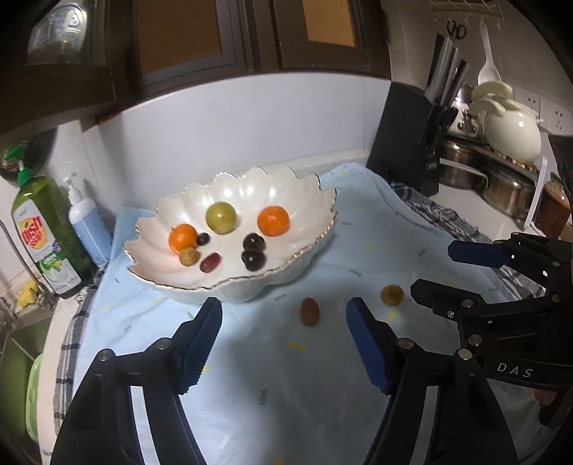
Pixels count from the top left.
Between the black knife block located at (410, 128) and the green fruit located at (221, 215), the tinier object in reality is the green fruit.
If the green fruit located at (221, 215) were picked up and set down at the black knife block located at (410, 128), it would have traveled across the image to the right.
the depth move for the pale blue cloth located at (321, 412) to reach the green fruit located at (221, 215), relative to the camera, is farther
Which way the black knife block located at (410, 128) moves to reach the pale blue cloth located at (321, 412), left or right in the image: left.
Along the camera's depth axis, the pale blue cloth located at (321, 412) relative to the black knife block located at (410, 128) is closer.
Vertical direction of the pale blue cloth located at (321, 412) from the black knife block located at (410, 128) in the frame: down
